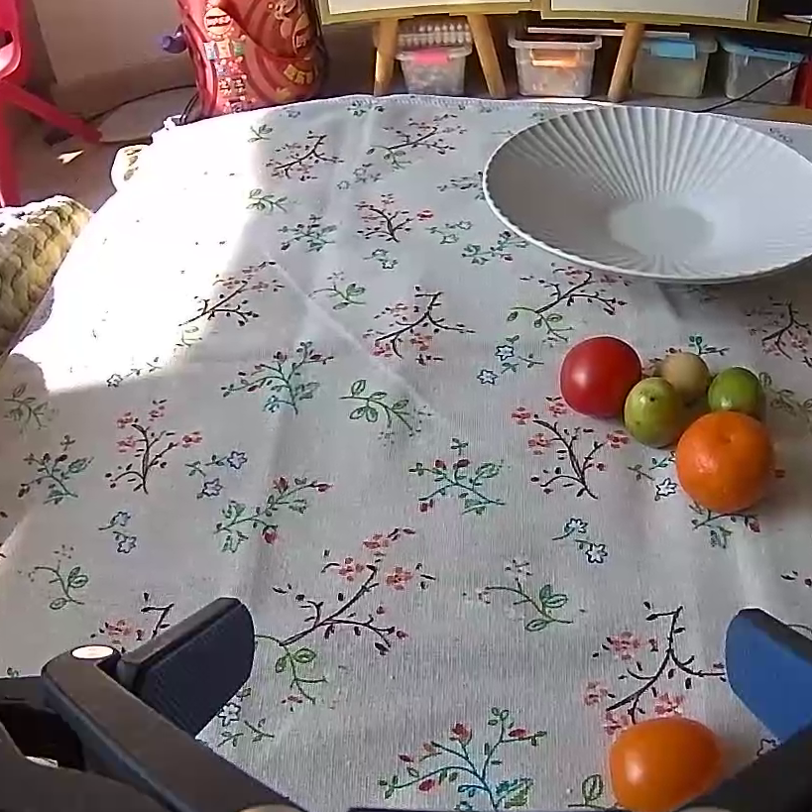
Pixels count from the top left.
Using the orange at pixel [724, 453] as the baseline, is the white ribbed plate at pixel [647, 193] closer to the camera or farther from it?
farther
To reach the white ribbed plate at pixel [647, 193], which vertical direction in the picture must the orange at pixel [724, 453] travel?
up
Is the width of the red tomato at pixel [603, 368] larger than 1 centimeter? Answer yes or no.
yes
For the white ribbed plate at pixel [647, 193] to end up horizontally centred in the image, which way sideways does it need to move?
left
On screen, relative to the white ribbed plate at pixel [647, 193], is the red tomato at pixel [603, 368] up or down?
down
